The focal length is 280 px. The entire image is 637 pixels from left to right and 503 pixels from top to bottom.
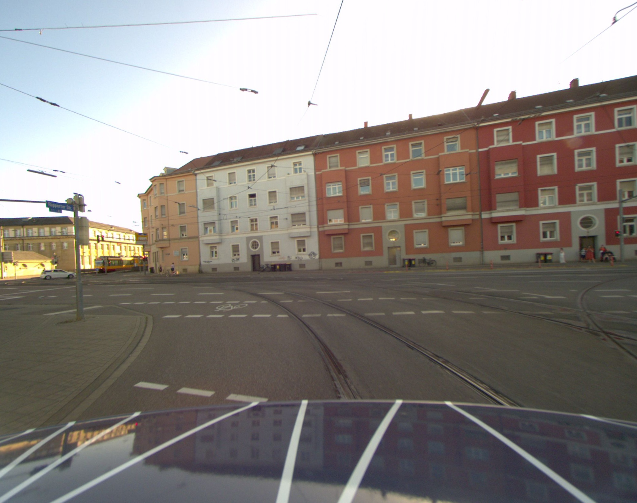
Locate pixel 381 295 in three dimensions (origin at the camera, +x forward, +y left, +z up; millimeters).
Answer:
(10848, -2393, -1729)

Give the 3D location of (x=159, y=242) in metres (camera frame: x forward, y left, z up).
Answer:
(41.51, 24.42, 1.37)

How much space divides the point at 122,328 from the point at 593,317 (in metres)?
11.5

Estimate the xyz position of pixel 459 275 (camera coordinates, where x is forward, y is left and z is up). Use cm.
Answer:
(1774, -865, -154)

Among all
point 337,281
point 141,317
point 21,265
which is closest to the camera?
point 141,317

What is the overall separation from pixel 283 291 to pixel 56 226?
8902 centimetres

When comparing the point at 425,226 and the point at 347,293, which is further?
the point at 425,226

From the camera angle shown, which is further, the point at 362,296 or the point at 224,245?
the point at 224,245

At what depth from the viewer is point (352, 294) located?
11352 millimetres

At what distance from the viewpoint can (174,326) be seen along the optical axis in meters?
7.22

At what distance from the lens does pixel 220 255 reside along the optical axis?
129 feet

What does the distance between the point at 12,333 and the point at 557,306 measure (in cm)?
1476

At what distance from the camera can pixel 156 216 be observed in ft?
140

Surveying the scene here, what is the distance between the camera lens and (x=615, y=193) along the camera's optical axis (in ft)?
92.1

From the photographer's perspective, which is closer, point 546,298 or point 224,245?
point 546,298

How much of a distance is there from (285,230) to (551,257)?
28.6 metres

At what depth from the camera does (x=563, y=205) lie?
95.4 feet

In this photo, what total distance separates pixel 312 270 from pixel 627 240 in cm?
3087

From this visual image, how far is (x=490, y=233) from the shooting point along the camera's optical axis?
30.7 metres

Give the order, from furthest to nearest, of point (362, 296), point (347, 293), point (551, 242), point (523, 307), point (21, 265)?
point (21, 265)
point (551, 242)
point (347, 293)
point (362, 296)
point (523, 307)

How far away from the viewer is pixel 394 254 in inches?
1321

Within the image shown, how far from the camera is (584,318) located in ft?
21.0

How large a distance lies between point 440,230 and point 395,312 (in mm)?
27114
